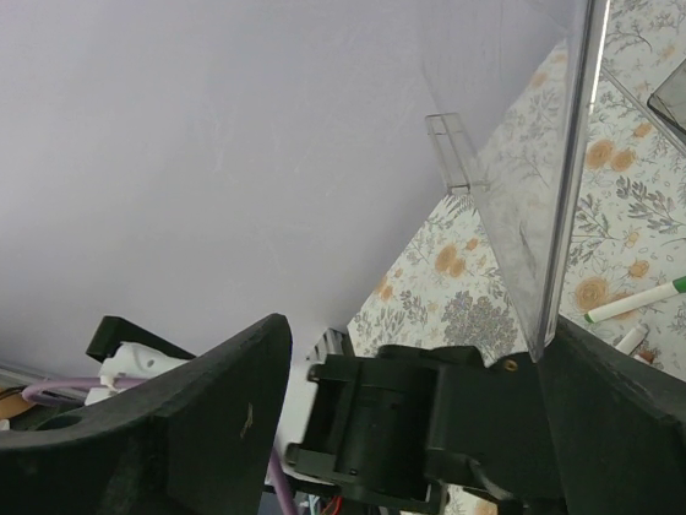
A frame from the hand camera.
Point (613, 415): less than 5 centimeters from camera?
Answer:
no
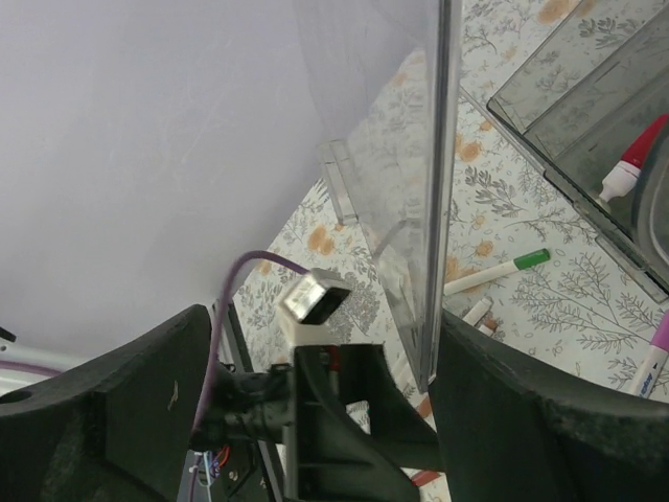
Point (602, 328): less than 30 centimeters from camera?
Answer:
no
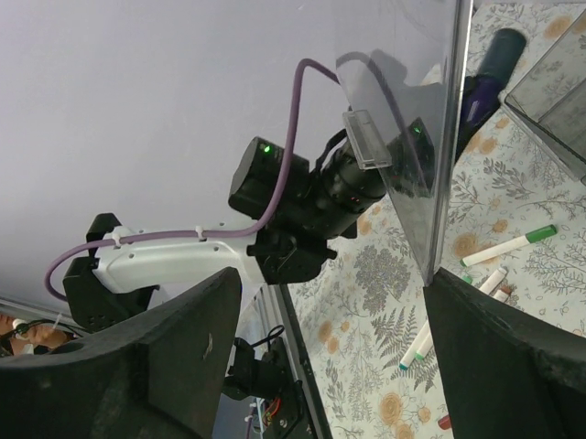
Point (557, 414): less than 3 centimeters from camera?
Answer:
no
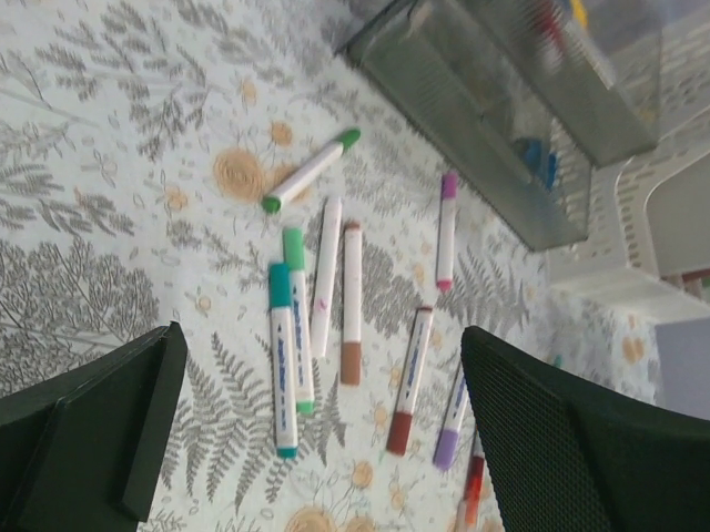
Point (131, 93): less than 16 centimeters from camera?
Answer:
no
